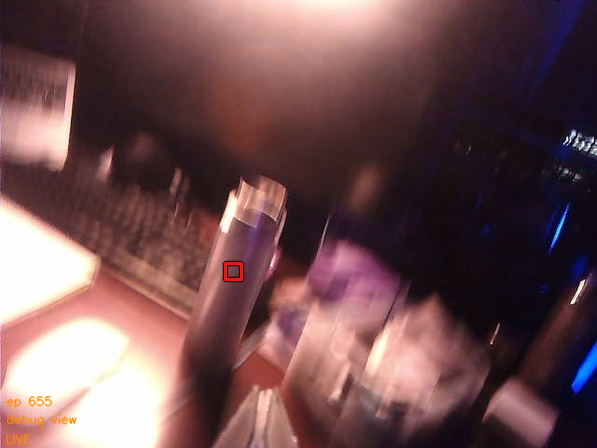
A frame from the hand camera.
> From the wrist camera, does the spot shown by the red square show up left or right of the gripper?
left
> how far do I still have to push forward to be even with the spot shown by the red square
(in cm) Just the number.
31.1
